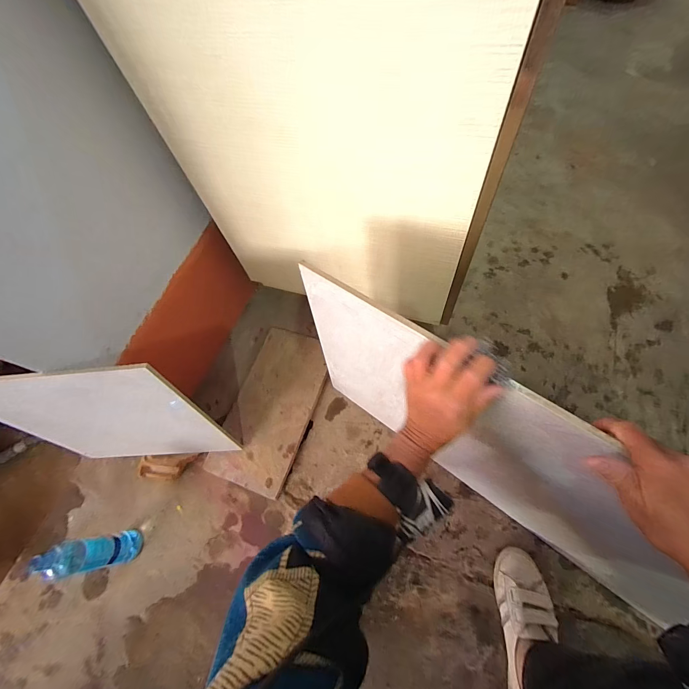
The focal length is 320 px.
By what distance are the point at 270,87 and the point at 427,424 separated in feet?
1.541

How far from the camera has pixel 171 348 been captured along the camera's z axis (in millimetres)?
760

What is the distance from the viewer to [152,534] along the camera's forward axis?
749 mm

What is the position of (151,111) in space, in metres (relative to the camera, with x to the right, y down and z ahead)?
(-0.292, -0.354, 0.483)

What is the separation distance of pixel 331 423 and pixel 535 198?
97.2cm

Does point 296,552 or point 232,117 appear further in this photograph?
point 232,117

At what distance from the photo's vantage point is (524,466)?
446mm

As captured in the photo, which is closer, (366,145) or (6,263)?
(366,145)

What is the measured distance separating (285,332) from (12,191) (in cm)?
56.8

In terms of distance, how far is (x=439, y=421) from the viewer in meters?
0.333

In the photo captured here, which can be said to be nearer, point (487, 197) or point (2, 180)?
point (487, 197)

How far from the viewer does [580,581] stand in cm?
61.7

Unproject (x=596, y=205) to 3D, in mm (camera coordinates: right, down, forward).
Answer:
(778, -430, 982)

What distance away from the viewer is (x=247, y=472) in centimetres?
75.1

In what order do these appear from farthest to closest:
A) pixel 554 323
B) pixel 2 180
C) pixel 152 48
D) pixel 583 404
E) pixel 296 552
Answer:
pixel 554 323, pixel 583 404, pixel 2 180, pixel 152 48, pixel 296 552

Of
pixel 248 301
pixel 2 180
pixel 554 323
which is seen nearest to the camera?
pixel 2 180

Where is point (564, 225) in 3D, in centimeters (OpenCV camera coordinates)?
(66.5, -36.0, 96.2)

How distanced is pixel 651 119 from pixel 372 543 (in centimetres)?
162.3

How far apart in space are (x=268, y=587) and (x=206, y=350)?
2.320 ft

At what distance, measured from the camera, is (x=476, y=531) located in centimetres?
66.6

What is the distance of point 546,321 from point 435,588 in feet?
2.217

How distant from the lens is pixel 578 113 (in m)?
1.182

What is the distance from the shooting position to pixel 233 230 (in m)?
0.695
